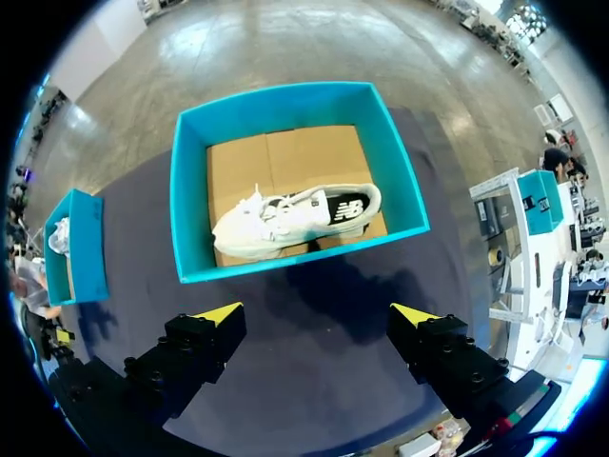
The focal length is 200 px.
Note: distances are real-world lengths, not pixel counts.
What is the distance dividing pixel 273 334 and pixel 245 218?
0.23 meters

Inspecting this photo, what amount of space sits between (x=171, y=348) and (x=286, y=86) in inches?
14.78

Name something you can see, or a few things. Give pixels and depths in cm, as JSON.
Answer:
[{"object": "white sneaker", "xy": [296, 215], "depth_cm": 29.0}]

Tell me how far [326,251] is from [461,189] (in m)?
0.47

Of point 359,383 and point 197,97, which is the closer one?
point 359,383

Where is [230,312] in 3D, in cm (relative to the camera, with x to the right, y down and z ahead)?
(-4.8, 4.4, 9.8)

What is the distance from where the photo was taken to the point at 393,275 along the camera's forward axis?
399mm

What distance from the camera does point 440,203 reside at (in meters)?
0.43

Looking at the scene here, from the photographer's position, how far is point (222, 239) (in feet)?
1.00

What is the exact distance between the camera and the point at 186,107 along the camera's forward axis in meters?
1.21

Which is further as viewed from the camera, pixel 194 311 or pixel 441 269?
pixel 441 269

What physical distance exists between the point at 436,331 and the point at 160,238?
1.630 feet

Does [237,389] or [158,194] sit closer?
[237,389]

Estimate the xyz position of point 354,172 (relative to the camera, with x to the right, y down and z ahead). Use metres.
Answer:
(0.079, -0.133, 0.416)

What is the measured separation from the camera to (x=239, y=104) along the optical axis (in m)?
0.29

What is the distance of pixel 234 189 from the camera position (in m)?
0.38

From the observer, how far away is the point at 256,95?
0.28m

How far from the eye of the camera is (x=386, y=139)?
1.043 ft
